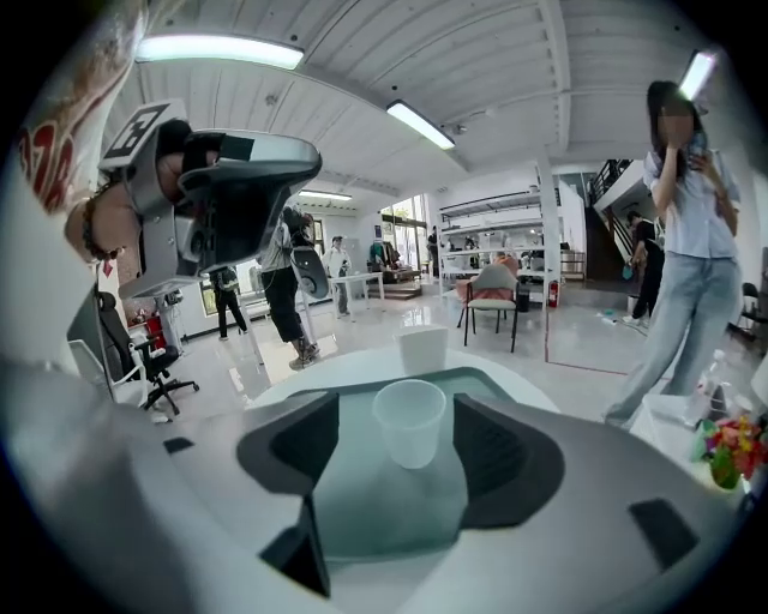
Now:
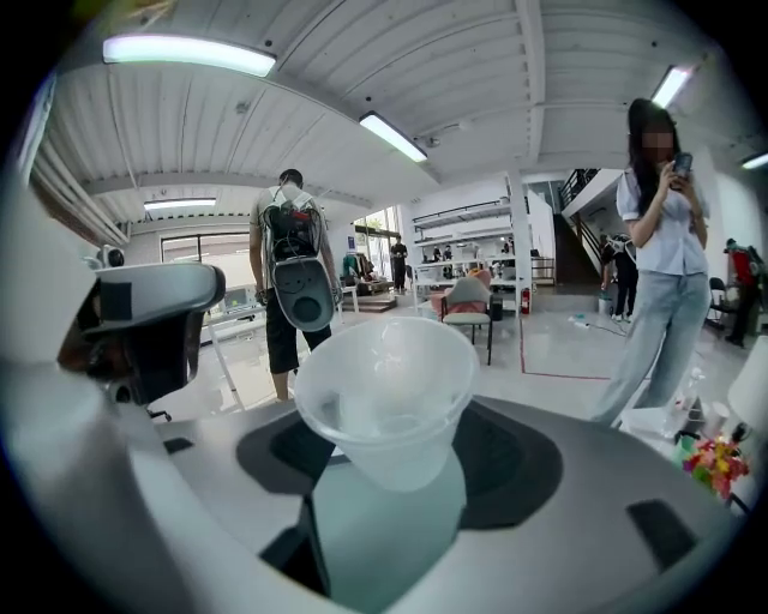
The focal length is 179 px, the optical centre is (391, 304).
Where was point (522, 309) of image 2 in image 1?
[549, 302]
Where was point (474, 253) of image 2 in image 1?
[502, 242]
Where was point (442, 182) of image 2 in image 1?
[470, 170]
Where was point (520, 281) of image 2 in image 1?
[548, 272]
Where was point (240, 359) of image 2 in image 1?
[267, 339]
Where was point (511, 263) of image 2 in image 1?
[540, 254]
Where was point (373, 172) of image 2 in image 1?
[401, 160]
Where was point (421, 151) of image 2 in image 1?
[449, 138]
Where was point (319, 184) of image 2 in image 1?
[348, 172]
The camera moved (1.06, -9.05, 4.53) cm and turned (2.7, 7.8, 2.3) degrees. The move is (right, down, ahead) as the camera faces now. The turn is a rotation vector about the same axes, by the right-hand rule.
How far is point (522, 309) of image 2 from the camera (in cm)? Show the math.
Same point in image 1: (549, 302)
Lens distortion: too large to triangulate
Depth by eye ≈ 285.0 cm
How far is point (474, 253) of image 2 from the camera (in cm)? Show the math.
Same point in image 1: (502, 242)
Lens distortion: too large to triangulate
Depth by eye ≈ 297.2 cm
